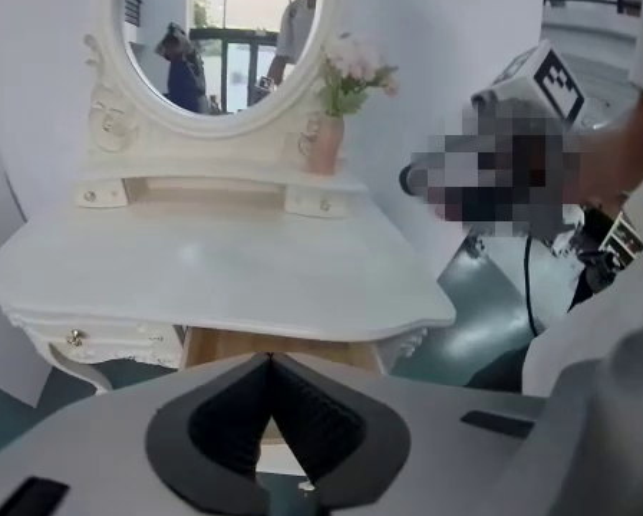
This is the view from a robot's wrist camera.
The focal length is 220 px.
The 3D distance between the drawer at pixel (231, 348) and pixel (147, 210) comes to fourteen inches.
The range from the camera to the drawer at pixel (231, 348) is fourteen inches.
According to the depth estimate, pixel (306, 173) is nineteen inches from the camera.
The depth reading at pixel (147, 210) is fifteen inches.
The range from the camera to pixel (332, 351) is seventeen inches.
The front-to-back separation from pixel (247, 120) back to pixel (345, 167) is six inches.
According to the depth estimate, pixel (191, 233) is fifteen inches from the camera.
